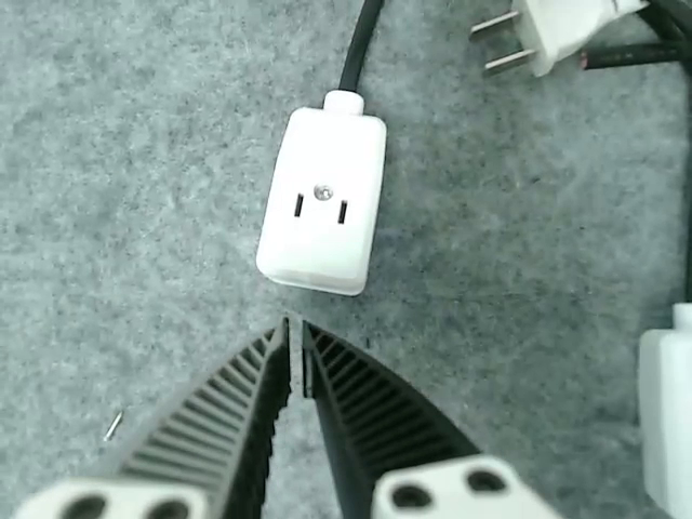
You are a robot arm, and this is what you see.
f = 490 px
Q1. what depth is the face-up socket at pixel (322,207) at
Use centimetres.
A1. approx. 13.1 centimetres

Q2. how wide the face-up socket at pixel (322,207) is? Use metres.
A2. approx. 0.030 metres

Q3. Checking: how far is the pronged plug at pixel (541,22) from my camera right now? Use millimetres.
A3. approx. 137 millimetres

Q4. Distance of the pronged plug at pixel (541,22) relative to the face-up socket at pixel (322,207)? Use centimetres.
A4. approx. 8.1 centimetres

